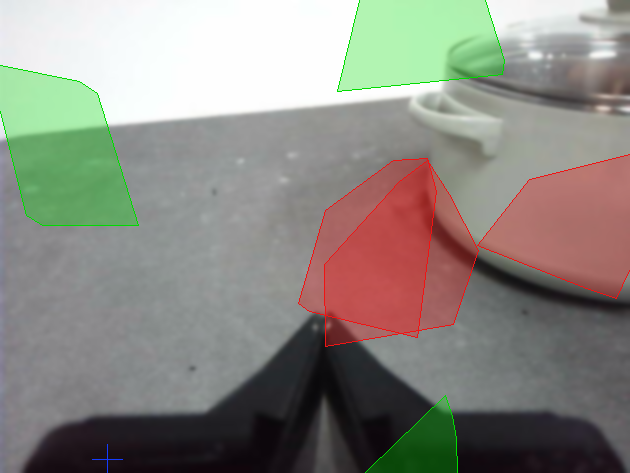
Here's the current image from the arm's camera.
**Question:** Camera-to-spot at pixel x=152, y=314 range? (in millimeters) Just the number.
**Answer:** 319

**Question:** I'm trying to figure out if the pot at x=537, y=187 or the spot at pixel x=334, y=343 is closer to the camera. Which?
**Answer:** spot at pixel x=334, y=343

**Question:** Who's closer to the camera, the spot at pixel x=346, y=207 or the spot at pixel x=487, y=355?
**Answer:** spot at pixel x=487, y=355

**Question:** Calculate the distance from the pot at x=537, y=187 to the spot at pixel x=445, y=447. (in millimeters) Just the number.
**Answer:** 250

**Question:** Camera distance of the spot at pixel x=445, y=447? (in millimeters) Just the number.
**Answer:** 52

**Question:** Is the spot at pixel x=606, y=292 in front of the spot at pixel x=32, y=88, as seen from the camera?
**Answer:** Yes

